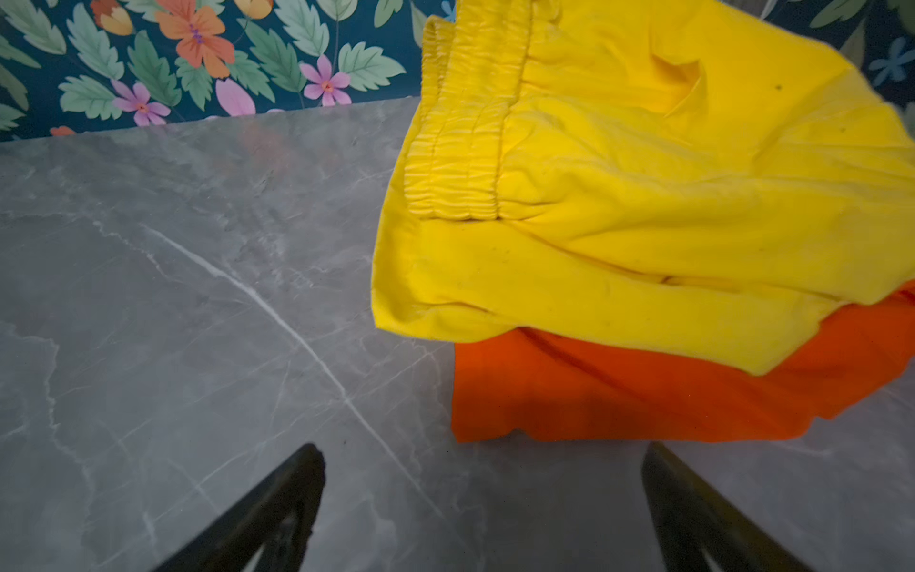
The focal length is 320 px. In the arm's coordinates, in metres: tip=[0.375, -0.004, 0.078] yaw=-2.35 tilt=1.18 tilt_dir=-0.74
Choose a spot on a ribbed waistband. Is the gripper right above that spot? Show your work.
Ribbed waistband: pixel (452, 153)
Where the gripper would land: (490, 496)
Gap right in the image: about -0.008 m
Gap up in the image: about 0.120 m
Image right, in the arm's axes = (cos(yaw), sin(yaw)) = (cos(-2.35), sin(-2.35)) = (-0.703, -0.711)
Image up, in the arm's axes = (-sin(yaw), cos(yaw)) = (0.711, -0.703)
Move = gap right * image right + gap up * image up = -0.008 * (-0.703, -0.711) + 0.120 * (0.711, -0.703) = (0.091, -0.079) m
New position = tip + move = (0.375, -0.004) + (0.091, -0.079) = (0.466, -0.083) m
Length of the move = sqrt(0.091^2 + (-0.079)^2) = 0.121 m
Lined up (within 0.02 m)? 0.121 >= 0.02, so no
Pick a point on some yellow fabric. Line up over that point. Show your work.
Yellow fabric: pixel (653, 181)
Where the gripper would land: (490, 496)
Gap right in the image: about 0.076 m
Gap up in the image: about 0.089 m
Image right, in the arm's axes = (cos(yaw), sin(yaw)) = (cos(-2.35), sin(-2.35)) = (-0.703, -0.711)
Image up, in the arm's axes = (-sin(yaw), cos(yaw)) = (0.711, -0.703)
Move = gap right * image right + gap up * image up = 0.076 * (-0.703, -0.711) + 0.089 * (0.711, -0.703) = (0.010, -0.117) m
New position = tip + move = (0.375, -0.004) + (0.010, -0.117) = (0.385, -0.121) m
Length of the move = sqrt(0.010^2 + (-0.117)^2) = 0.117 m
Lined up before the move (within 0.02 m)? 0.117 >= 0.02, so no
